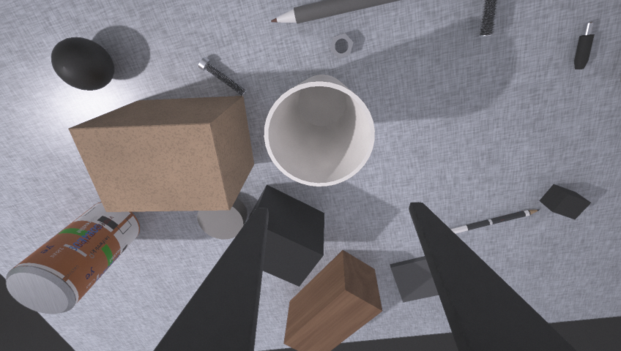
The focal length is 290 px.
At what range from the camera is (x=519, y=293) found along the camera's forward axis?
41.5cm

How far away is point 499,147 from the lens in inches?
12.50

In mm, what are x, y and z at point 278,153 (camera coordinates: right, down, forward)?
(-25, -17, 227)

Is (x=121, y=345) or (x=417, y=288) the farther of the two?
(x=121, y=345)

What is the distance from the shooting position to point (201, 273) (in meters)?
0.43

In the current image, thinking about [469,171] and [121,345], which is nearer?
[469,171]

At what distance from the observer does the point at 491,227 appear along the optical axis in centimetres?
36.6

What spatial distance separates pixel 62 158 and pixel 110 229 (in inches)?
4.19

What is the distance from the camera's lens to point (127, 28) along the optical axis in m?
0.28

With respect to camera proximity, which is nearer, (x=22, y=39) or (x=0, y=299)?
(x=22, y=39)

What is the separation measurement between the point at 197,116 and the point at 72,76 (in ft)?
0.42

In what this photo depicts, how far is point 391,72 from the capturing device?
289 mm

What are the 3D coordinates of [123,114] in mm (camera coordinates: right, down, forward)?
(-168, -55, 262)

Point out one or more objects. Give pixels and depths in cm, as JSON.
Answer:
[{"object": "bolt", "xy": [220, 75], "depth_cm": 29.0}, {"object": "nut", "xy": [347, 50], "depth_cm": 27.2}, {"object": "block", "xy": [291, 236], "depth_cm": 30.0}, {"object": "cup", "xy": [319, 132], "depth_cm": 30.0}, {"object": "ball", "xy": [82, 63], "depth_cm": 25.9}, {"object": "box", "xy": [168, 154], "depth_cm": 23.6}]

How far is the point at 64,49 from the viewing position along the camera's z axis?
10.03 inches

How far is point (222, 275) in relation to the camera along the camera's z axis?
91 millimetres

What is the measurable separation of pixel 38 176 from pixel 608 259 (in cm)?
73.8

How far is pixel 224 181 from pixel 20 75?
0.881ft
